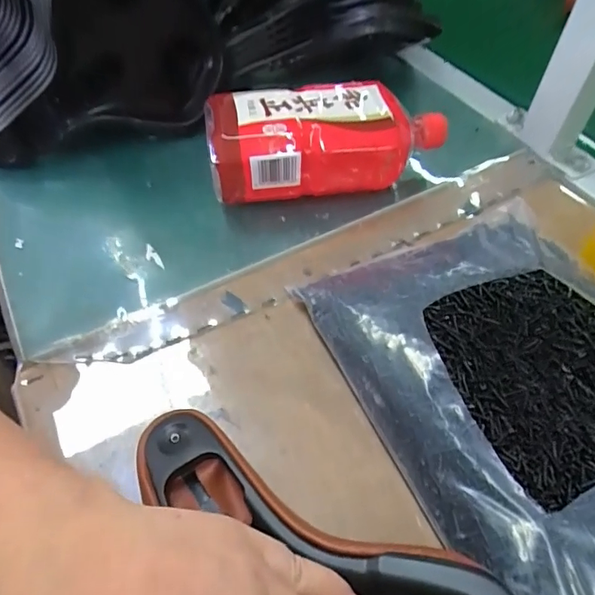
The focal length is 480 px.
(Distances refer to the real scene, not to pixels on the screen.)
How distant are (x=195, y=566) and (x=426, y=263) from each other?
0.857 ft

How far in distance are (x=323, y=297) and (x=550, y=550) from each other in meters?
0.201

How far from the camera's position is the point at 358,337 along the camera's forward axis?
322mm

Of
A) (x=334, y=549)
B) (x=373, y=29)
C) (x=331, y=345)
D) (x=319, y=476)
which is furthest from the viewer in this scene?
(x=373, y=29)

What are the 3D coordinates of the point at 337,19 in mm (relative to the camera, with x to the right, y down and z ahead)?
(38, -264, 453)

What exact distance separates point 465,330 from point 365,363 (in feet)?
0.228

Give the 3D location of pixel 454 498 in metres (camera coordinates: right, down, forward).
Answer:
(0.086, 0.111, 0.263)

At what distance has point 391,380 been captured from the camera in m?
0.300

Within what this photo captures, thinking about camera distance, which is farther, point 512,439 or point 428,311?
point 428,311

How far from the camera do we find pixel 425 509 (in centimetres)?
27.7

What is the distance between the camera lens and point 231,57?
1.846ft

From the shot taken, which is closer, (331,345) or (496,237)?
(331,345)

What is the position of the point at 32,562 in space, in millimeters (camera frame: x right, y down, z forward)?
(-88, 88, 159)

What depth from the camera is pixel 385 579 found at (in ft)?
0.684

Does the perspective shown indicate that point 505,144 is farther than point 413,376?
Yes

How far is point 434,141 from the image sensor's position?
1.395ft

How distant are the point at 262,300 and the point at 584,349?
0.225 metres

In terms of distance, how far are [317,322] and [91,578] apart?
0.709 ft

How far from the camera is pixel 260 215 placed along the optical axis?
435 mm

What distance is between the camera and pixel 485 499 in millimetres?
254

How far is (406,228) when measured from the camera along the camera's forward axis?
16.23 inches

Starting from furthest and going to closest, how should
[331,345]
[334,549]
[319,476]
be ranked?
[331,345] → [319,476] → [334,549]

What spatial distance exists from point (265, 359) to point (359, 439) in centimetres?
8.7
